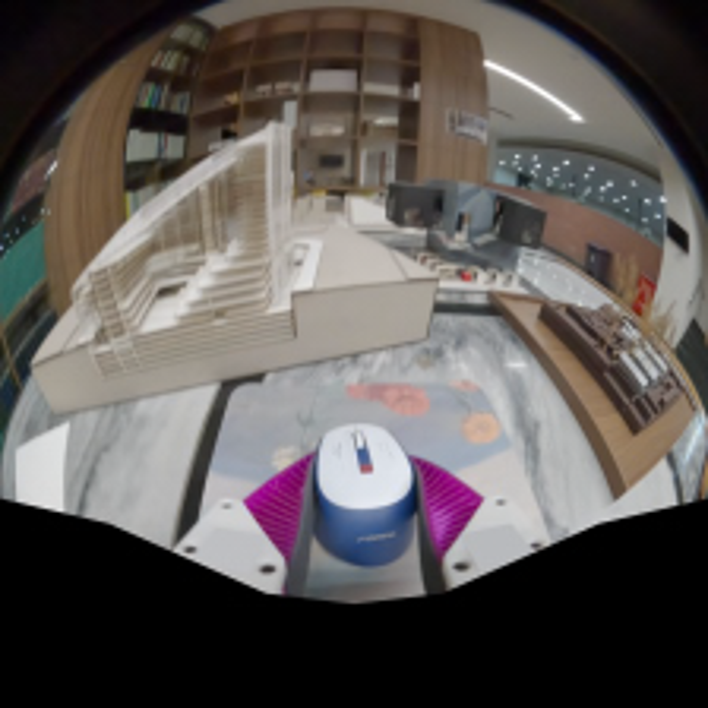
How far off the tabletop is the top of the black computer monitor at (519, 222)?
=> Approximately 19.9 cm.
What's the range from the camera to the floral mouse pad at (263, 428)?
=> Approximately 22.8 cm.
